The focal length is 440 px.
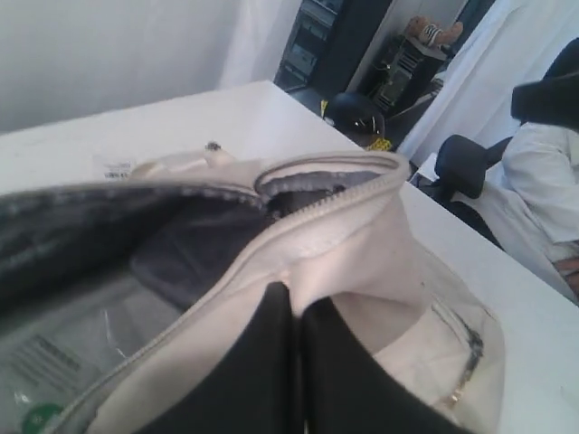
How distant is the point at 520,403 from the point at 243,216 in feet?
1.312

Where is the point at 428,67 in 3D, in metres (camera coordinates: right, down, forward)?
(0.811, -0.751, 2.591)

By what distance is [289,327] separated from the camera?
9.5cm

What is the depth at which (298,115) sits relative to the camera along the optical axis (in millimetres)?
880

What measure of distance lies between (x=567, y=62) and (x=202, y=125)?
88.2 cm

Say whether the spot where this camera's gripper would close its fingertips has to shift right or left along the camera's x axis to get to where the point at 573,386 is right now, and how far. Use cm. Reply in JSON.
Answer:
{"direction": "right", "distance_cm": 35.9}

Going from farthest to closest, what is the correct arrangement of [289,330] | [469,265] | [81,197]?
[469,265]
[81,197]
[289,330]

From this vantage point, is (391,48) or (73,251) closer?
(73,251)

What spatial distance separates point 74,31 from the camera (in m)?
0.593

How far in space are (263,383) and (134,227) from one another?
0.966ft

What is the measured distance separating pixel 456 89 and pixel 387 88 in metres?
0.654

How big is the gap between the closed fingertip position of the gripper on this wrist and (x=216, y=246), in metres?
0.238

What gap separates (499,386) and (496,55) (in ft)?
6.093

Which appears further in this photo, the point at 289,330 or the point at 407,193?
the point at 407,193

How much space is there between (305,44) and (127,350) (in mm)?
2396

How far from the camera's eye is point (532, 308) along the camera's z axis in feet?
2.180

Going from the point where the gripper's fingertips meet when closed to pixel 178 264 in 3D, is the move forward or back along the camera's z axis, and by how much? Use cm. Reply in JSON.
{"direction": "forward", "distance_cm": 22.1}

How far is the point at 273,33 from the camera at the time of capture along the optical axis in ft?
2.872

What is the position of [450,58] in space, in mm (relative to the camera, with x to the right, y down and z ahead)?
(936, -803, 2594)

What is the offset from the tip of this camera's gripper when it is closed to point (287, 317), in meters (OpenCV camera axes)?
(-0.002, -0.006, -0.023)

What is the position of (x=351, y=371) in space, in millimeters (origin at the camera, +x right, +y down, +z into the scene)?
(11, 30, 76)

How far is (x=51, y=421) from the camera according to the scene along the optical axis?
275 millimetres

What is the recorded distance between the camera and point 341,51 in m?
2.414

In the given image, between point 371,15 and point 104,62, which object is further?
point 371,15

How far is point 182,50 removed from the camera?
76.8cm

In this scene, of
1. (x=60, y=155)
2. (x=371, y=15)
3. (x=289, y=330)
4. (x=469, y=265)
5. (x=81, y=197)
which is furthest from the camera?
(x=371, y=15)

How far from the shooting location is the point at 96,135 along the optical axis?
60.5 centimetres
